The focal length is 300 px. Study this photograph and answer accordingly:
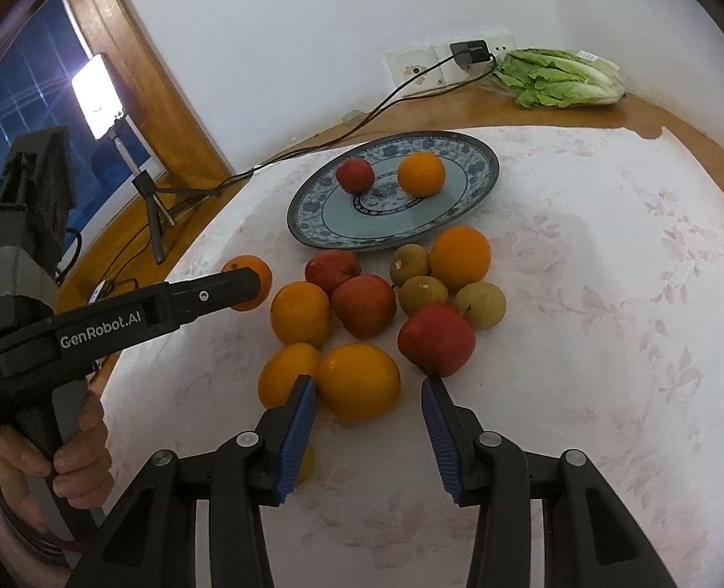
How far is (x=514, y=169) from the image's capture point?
0.208 m

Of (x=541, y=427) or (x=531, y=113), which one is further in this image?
(x=531, y=113)

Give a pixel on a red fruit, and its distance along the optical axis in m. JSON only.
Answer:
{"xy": [435, 340], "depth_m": 0.114}

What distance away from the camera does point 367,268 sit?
0.185m

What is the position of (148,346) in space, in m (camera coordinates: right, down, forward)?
(-0.214, 0.050, 0.240)

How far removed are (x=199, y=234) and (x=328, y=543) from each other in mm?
406

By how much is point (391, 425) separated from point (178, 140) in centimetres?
53.4

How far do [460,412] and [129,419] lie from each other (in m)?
0.270

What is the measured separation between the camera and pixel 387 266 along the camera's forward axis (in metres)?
0.180

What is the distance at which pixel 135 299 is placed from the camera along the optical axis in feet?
0.267

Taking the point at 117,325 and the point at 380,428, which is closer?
the point at 117,325

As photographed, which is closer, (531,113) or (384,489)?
(384,489)

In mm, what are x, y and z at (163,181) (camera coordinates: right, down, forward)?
(-362, -209, 427)

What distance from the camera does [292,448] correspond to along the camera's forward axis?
0.079 metres

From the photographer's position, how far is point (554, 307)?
129mm

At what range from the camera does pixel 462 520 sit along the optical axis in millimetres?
87

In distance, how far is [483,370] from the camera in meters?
0.125

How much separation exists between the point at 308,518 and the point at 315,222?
20.9cm
